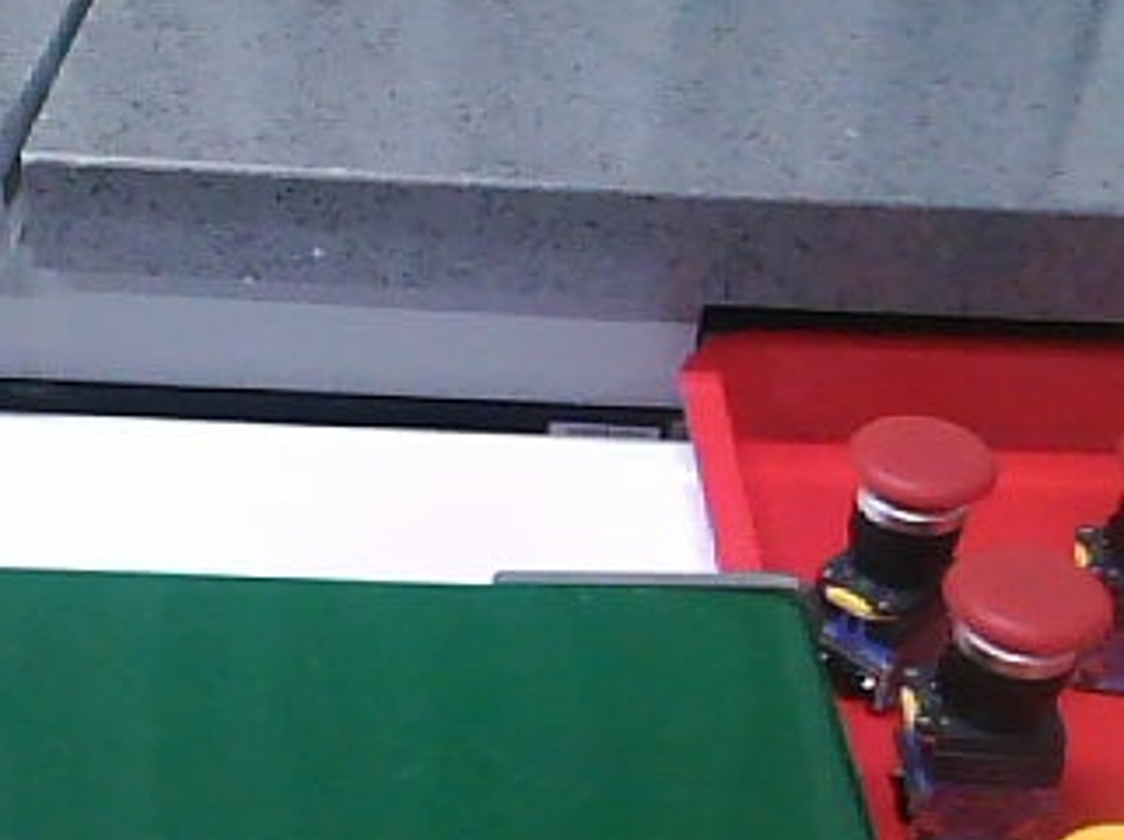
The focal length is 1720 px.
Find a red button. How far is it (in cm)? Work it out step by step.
Position in the image: (933, 467)
Endpoints: (856, 465), (992, 465)
Apparent size = 992 - 856 = 136 px
Actual size ≈ 3.5 cm
Depth = focal length * actual size / apparent size = 1720 * 3.5 / 136 = 44.3 cm
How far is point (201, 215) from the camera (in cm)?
53.5
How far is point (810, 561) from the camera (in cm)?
53.9
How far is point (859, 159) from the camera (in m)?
0.551
